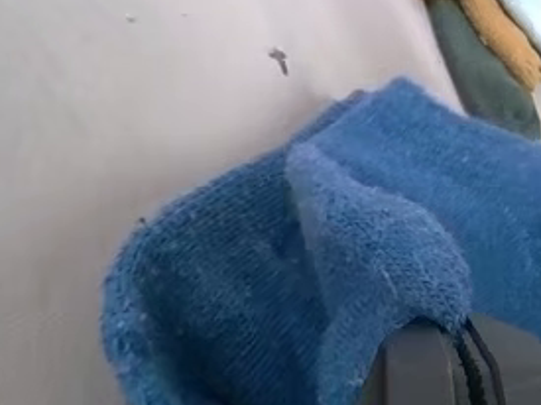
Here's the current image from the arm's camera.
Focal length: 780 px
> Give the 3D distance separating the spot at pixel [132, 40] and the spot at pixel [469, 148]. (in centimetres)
Around 9.0 cm.
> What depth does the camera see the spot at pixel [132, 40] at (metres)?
0.192 m from the camera.
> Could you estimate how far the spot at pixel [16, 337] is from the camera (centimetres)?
Estimated at 13.2 cm.
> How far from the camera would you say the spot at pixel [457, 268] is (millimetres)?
The spot at pixel [457, 268] sits about 97 mm away.
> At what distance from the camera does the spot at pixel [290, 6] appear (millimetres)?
Estimated at 255 mm.
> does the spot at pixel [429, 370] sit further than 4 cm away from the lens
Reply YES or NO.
YES
